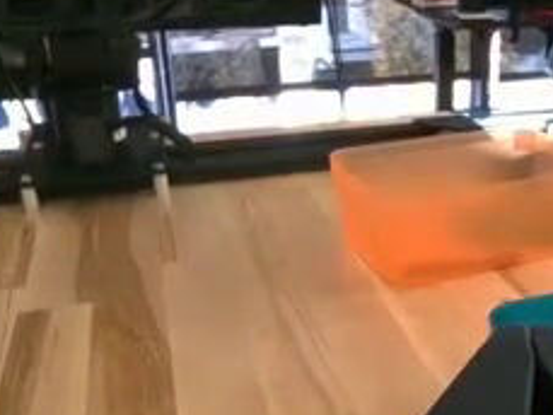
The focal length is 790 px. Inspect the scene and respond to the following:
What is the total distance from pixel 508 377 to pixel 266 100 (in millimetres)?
3732

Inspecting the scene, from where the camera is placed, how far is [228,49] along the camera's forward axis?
146.03 inches

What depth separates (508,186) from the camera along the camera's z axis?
55.1 centimetres

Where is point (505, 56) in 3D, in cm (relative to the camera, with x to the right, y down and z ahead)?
(111.4, -74.4, 369.8)

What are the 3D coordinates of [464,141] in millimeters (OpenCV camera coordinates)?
(163, -58, 665)

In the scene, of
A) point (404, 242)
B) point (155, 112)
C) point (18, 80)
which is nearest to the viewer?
point (404, 242)

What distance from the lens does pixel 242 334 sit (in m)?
0.484

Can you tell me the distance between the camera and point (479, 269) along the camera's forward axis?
0.541 meters

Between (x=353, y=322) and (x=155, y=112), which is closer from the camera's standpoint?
(x=353, y=322)

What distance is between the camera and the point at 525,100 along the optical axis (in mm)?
3738

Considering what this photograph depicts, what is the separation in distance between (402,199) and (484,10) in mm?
2093

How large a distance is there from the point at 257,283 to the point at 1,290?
167 millimetres

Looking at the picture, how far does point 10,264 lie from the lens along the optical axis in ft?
2.008

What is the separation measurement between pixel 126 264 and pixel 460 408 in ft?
1.760

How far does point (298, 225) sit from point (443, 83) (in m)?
2.223

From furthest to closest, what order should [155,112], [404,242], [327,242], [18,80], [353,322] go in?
[155,112] → [18,80] → [327,242] → [404,242] → [353,322]

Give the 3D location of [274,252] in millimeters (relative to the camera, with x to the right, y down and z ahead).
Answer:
(1, 33, 597)

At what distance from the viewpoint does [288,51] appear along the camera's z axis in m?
3.712

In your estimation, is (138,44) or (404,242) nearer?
(404,242)

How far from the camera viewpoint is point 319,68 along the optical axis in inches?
147.06

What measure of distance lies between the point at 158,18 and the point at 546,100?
3490 mm

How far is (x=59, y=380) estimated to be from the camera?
45.8 centimetres

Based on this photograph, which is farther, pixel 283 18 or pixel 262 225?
pixel 283 18
